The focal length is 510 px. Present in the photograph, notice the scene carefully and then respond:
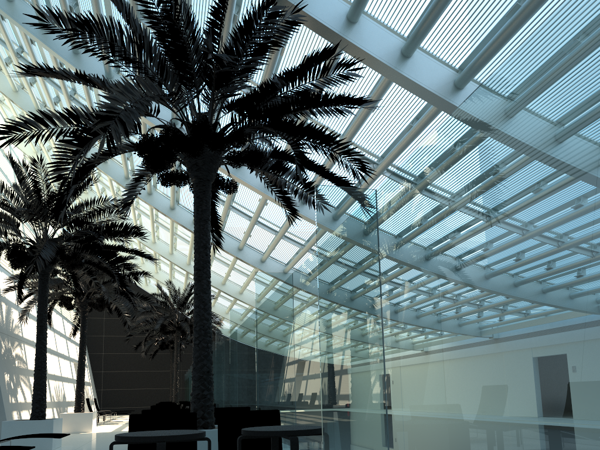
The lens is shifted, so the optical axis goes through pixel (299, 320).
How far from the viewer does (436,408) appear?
3.12 metres

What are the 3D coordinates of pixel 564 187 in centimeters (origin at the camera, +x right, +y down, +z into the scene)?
(110, -55, 213)

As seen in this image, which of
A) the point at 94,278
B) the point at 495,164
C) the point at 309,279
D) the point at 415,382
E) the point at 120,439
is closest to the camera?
the point at 495,164

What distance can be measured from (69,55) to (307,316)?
1088cm

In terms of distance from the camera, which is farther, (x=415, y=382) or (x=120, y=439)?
(x=120, y=439)

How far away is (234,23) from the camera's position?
9008 mm

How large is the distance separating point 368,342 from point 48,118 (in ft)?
18.5

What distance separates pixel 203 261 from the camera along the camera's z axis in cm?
706

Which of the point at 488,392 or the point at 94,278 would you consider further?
the point at 94,278

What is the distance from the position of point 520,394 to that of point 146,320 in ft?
73.4

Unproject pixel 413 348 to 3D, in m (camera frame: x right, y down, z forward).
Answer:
(0.76, 0.19, 3.43)

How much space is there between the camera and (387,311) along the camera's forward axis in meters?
3.84

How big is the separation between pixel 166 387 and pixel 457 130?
1378 inches

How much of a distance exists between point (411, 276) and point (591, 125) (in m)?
1.59

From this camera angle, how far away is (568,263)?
6.91ft

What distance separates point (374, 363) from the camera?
12.7 feet

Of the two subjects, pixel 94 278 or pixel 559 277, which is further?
pixel 94 278

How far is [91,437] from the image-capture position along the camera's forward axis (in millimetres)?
14534

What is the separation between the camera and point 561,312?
7.01 feet

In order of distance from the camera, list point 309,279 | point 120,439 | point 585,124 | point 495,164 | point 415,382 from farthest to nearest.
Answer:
1. point 309,279
2. point 120,439
3. point 415,382
4. point 495,164
5. point 585,124

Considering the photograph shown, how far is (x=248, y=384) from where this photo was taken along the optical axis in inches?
365

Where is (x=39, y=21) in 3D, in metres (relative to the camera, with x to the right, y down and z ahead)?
(-6.30, -7.21, 12.36)

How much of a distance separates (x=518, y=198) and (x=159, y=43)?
6.24m
